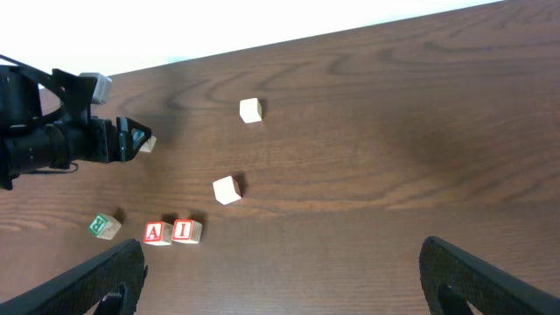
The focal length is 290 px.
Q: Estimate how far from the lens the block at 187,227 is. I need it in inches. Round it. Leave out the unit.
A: 16
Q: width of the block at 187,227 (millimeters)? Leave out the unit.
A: 39
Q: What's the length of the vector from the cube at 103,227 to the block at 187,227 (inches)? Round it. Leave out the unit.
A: 6
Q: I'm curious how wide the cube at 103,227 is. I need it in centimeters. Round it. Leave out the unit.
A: 4
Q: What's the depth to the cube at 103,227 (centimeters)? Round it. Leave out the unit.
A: 45
